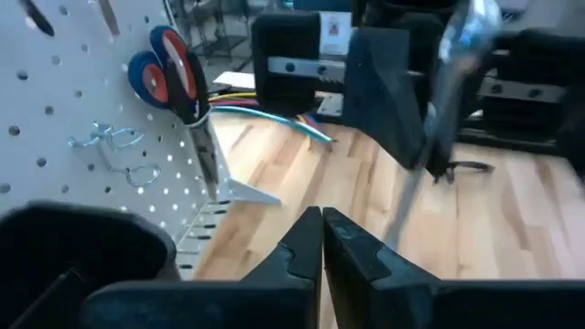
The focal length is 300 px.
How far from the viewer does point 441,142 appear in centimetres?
11.5

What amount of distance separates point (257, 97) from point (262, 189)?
0.990 ft

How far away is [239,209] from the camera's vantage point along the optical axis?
17.85 inches

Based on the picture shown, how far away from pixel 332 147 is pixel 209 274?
30.9cm

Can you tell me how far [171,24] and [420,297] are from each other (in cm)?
33.7

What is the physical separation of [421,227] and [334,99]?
13.52 inches

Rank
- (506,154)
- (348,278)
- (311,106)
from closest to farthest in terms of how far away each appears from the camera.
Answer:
(348,278), (311,106), (506,154)

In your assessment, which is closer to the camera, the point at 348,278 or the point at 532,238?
the point at 348,278

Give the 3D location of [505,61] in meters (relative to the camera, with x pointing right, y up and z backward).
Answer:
(0.116, 0.059, -0.162)

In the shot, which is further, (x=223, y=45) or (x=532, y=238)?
(x=223, y=45)

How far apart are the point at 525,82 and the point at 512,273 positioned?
292mm

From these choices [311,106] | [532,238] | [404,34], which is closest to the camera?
[404,34]

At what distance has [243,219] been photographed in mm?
438

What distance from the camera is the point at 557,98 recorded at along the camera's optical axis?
0.536 feet

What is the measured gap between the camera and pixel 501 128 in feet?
0.601

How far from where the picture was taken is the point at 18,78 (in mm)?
184

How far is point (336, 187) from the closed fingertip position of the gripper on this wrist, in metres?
0.373

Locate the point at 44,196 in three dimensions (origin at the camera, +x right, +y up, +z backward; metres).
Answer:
(-0.173, -0.020, -0.201)

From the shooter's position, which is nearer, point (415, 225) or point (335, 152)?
point (415, 225)

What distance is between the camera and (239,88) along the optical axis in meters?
0.722

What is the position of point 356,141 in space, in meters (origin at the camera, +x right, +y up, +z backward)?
(0.117, 0.050, -0.570)

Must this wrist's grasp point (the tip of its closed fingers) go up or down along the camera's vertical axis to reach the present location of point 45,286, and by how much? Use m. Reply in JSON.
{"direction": "down", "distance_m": 0.055}

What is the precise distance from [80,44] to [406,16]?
22.8cm

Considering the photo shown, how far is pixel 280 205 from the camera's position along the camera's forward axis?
1.496ft

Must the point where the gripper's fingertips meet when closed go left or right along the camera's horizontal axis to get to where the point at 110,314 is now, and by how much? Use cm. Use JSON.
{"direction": "left", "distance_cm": 3.3}

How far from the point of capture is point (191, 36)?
3410 mm

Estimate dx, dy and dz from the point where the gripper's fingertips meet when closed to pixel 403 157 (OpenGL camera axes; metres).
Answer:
(0.036, 0.023, -0.016)
